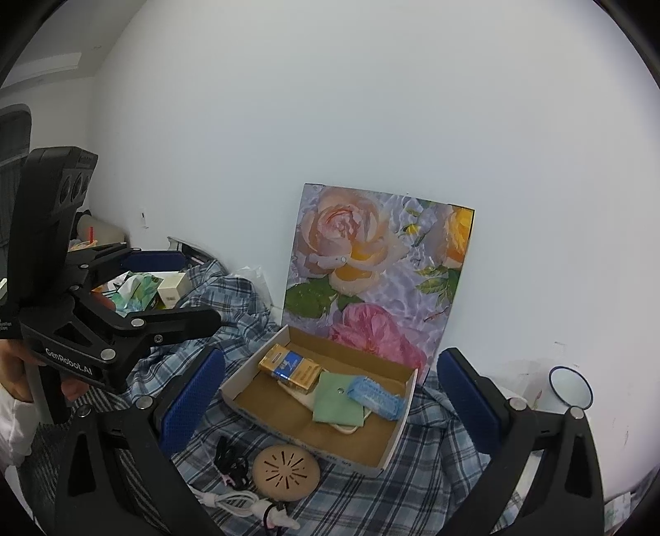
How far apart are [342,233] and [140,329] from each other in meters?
0.358

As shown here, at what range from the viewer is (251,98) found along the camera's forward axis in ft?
1.503

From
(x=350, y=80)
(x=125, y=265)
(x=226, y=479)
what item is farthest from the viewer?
(x=350, y=80)

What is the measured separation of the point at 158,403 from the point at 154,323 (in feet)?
0.173

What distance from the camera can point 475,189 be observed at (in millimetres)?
324

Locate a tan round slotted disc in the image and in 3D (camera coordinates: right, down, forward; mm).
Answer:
[287, 472], at (-49, 228, 226)

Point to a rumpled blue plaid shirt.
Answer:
[433,466]

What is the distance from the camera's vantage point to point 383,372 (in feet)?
1.280

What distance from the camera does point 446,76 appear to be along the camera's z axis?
0.917ft

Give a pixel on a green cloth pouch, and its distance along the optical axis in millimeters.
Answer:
(336, 402), 326 millimeters

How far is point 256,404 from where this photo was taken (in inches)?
12.95

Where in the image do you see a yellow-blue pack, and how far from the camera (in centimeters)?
[291, 367], 36.8 centimeters

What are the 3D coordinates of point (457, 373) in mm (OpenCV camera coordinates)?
(51, 39, 86)

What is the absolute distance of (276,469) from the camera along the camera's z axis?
0.748 ft

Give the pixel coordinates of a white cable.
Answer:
(231, 501)

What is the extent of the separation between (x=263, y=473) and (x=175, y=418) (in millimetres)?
242

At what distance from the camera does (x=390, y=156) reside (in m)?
0.371

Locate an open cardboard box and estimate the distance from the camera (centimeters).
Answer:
(398,429), 27.2 centimeters

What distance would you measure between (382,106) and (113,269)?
0.428 m

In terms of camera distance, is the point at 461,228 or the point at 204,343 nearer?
the point at 461,228

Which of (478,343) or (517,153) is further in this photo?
(478,343)

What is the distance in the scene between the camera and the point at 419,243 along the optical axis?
1.174ft

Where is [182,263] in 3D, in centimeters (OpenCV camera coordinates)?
(-13.2, -1.1, 20.2)
